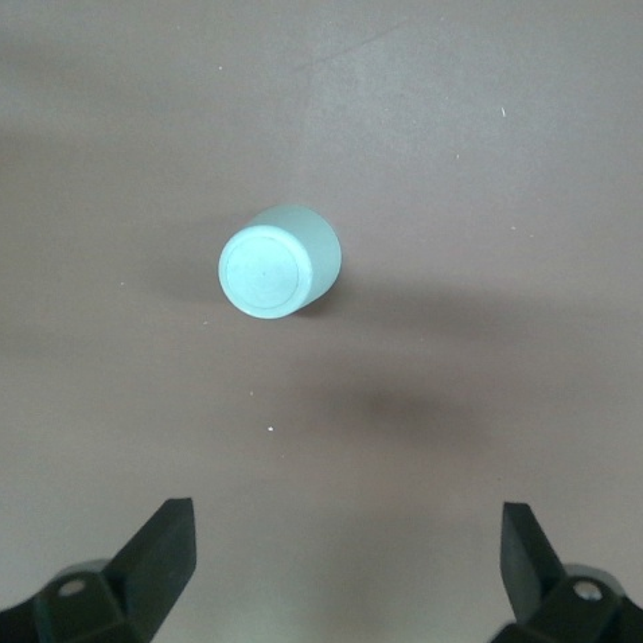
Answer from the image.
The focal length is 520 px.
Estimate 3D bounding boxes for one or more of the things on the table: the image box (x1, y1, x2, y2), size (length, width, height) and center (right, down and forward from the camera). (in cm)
- light blue cup: [218, 206, 342, 319]; [6.2, 6.1, 8.5]; [-2.3, -4.4, 35.2] cm

